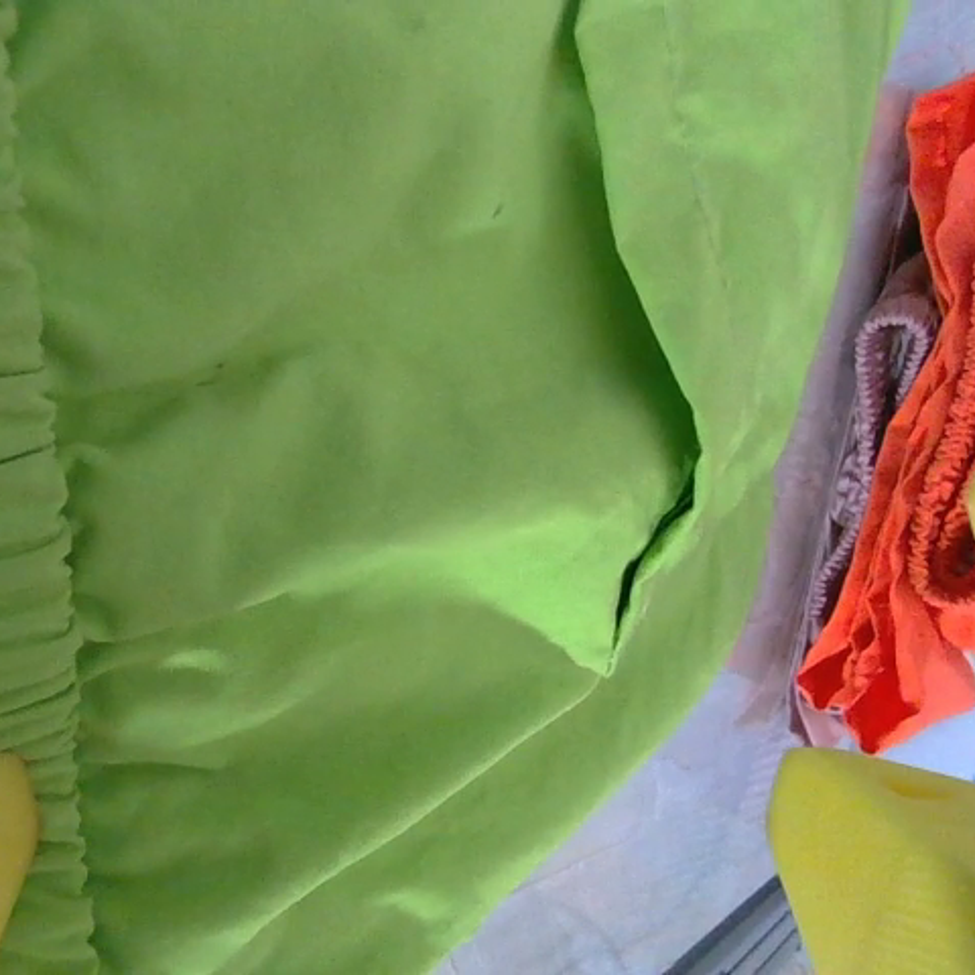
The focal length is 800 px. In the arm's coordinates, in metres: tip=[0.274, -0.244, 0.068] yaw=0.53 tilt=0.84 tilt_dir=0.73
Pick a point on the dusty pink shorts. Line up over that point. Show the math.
Dusty pink shorts: at (874, 376)
Where the gripper would land: (261, 712)
Gap right in the picture: about 0.340 m
Gap up in the picture: about 0.001 m
Picture right, in the arm's axes = (cos(yaw), sin(yaw)) = (cos(0.53), sin(0.53)) = (0.863, 0.506)
Picture up, in the arm's axes = (-sin(yaw), cos(yaw)) = (-0.506, 0.863)
Move = gap right * picture right + gap up * picture up = 0.340 * (0.863, 0.506) + 0.001 * (-0.506, 0.863) = (0.293, 0.173) m
New position = tip + move = (0.274, -0.244) + (0.293, 0.173) = (0.567, -0.071) m
Distance to move = sqrt(0.293^2 + 0.173^2) = 0.340 m
Already lined up (within 0.02 m)? 0.340 >= 0.02, so no
